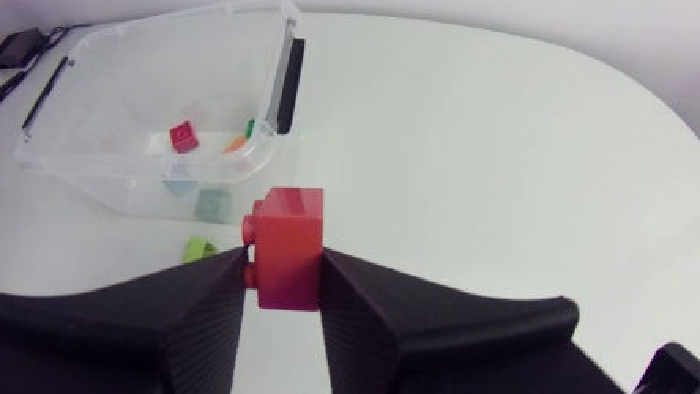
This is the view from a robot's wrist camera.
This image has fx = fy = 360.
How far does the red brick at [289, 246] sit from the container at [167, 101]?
Around 0.395 meters
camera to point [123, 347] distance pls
Around 0.035 meters
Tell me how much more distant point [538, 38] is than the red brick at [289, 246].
Around 0.400 meters
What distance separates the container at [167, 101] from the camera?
Around 0.404 meters
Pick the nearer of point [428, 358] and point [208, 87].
Point [428, 358]
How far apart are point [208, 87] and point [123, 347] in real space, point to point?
Around 0.405 meters
